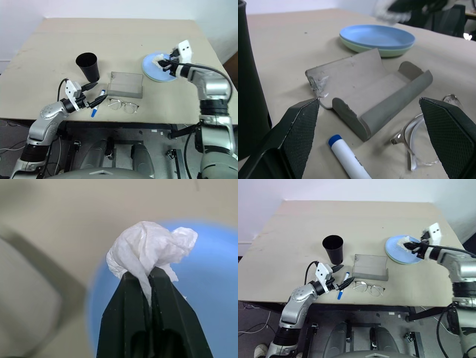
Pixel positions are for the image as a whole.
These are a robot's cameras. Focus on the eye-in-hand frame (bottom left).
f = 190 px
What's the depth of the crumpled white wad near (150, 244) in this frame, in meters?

Depth: 0.086 m.

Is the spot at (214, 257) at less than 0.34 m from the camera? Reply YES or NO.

YES.

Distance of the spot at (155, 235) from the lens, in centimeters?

Roughly 9.0 cm from the viewpoint.

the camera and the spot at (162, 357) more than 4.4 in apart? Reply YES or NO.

NO.

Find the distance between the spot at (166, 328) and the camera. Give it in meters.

Its depth is about 0.060 m.

